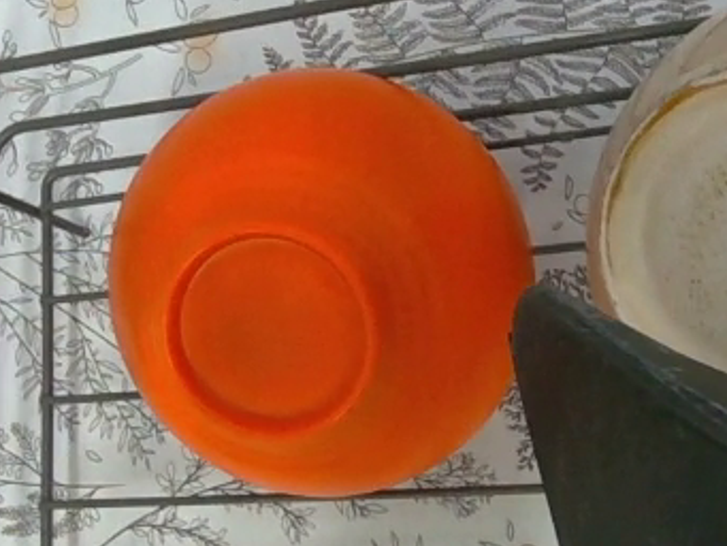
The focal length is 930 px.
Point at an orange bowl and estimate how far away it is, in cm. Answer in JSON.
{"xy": [322, 267], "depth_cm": 19.5}
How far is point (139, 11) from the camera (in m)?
0.329
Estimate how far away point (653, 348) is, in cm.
11.1
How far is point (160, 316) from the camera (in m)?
0.207
